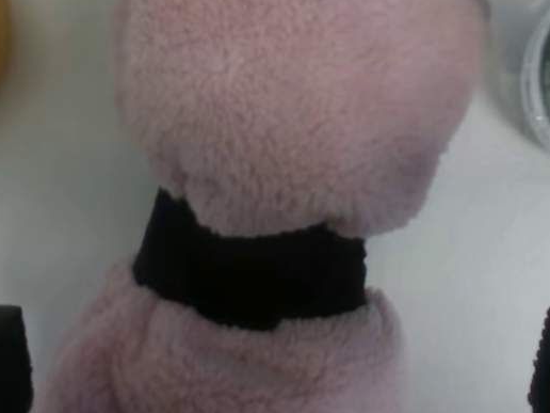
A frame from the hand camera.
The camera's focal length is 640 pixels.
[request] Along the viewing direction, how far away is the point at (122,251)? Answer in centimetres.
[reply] 20.9 cm
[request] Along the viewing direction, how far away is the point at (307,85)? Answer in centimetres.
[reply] 12.5 cm
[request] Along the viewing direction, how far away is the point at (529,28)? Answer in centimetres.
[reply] 19.6 cm
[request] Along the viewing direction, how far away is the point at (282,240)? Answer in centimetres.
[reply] 14.7 cm
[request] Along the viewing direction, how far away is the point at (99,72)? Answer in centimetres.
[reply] 20.4 cm
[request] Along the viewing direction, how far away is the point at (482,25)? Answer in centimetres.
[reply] 14.5 cm
